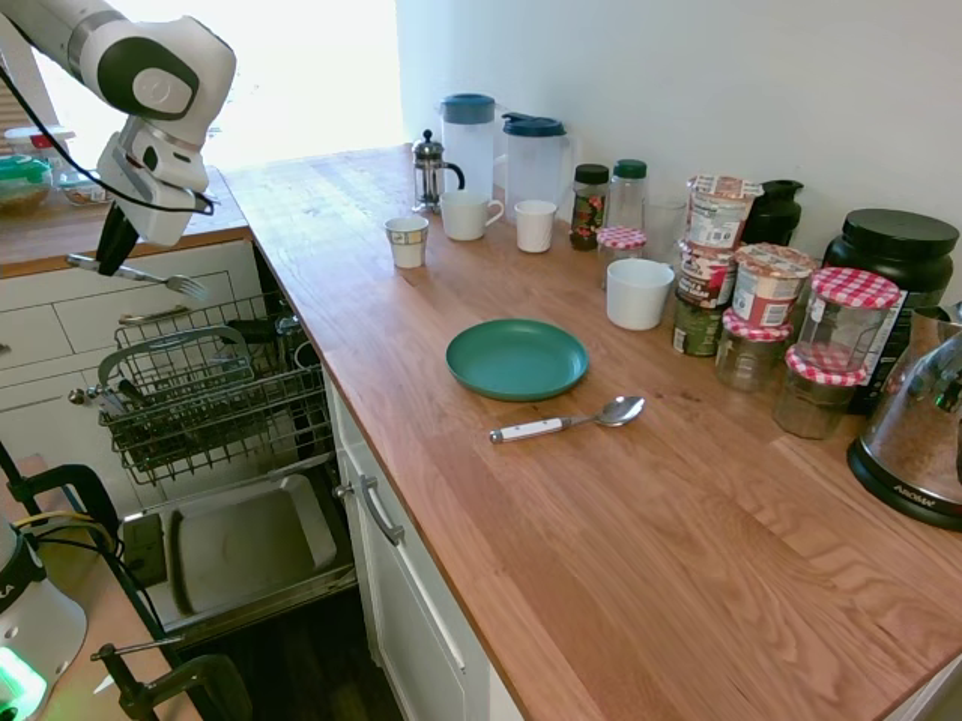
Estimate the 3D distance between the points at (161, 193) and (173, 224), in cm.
4.1
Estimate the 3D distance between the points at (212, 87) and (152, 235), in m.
0.195
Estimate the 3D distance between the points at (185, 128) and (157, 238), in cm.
14.1
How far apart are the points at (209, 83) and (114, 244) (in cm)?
25.0
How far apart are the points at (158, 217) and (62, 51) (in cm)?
18.7
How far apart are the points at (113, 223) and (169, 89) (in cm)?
22.6
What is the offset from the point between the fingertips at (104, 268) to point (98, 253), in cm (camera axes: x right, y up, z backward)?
-0.2, 1.9, 1.0
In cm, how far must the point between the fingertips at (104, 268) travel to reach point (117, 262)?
2.5
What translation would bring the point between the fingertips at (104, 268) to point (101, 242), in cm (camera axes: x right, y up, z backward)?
0.4, 3.3, 1.2
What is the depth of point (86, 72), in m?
0.619
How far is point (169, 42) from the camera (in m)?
0.651
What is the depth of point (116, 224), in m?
0.779
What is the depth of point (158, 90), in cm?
64.9
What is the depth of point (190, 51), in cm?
67.4
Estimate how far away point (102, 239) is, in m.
0.796
